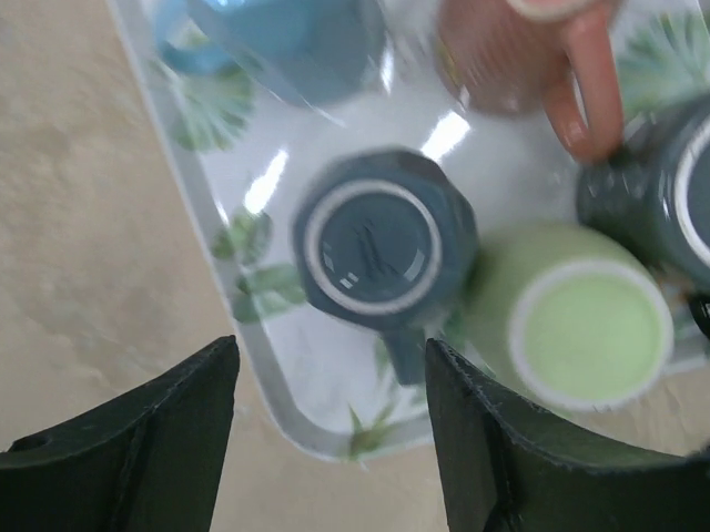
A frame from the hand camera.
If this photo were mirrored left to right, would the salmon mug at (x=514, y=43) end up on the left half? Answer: yes
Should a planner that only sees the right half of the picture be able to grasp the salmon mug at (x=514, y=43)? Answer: yes
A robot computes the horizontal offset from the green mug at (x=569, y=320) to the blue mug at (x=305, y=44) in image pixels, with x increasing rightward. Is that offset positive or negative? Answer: negative
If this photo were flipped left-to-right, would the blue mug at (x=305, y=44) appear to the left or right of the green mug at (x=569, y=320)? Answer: right
